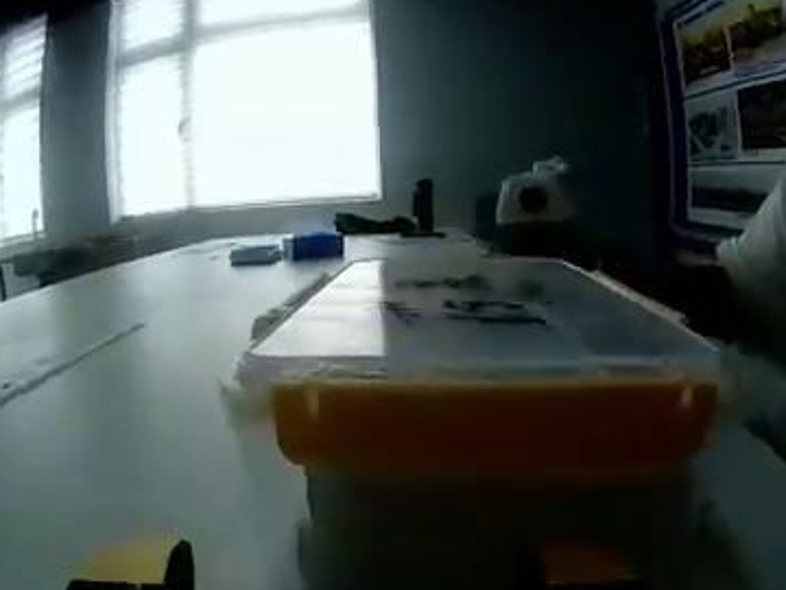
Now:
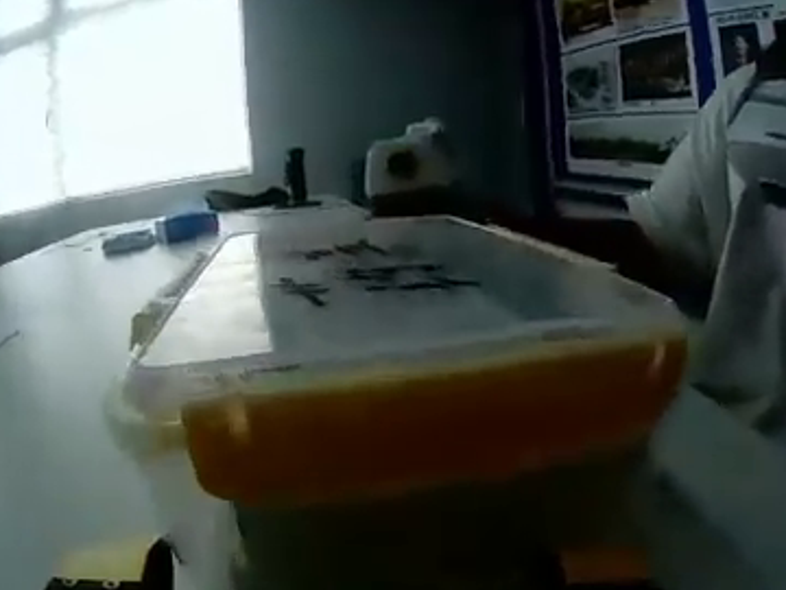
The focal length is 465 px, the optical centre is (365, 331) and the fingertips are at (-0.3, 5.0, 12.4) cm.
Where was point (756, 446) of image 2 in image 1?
out of view
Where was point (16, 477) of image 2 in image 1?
[129, 445]
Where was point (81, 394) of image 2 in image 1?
[200, 383]
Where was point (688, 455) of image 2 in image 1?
[734, 493]
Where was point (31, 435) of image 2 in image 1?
[148, 413]
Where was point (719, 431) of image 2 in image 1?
[764, 473]
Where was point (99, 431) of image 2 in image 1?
[213, 416]
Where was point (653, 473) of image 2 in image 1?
[695, 504]
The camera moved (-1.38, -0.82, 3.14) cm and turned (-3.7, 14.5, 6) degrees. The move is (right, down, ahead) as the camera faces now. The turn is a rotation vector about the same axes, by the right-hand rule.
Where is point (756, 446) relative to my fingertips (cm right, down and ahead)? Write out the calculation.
Same point in image 1: out of view, so can't triangulate
Estimated depth: about 17.1 cm
Right of the camera: about 20.3 cm
Down from the camera: about 6.0 cm
Offset = (right, down, depth) - fingertips = (20.3, 6.0, 17.1) - (-0.3, 5.0, 12.4) = (20.6, 1.0, 4.7) cm
Is that point where the fingertips would close? no
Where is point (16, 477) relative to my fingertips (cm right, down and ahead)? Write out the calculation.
Same point in image 1: (129, 445)
Lens distortion: too large to triangulate
Estimated depth: about 19.0 cm
Right of the camera: about -19.0 cm
Down from the camera: about 7.9 cm
Offset = (right, down, depth) - fingertips = (-19.0, 7.9, 19.0) - (-0.3, 5.0, 12.4) = (-18.7, 2.9, 6.6) cm
Is that point where the fingertips would close? no
